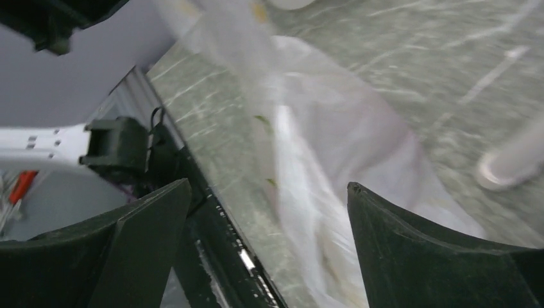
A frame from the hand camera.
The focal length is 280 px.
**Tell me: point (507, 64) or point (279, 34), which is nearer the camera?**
point (507, 64)

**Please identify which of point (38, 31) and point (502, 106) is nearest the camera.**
point (38, 31)

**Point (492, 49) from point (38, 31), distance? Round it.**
around 45 cm

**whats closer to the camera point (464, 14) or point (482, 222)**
point (482, 222)

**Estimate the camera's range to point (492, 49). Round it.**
around 34 cm

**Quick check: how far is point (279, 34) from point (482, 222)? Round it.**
around 41 cm

